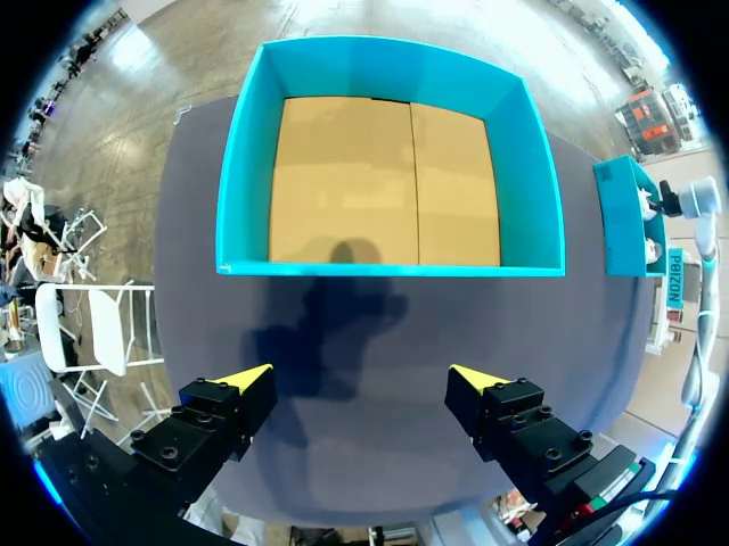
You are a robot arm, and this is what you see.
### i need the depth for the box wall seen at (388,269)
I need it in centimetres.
19.5 cm from the camera.

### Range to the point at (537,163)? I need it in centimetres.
Somewhere near 23.2 cm.

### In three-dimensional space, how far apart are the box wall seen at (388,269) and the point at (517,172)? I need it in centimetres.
Around 27.1 cm.

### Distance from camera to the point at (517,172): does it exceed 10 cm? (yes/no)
Yes.

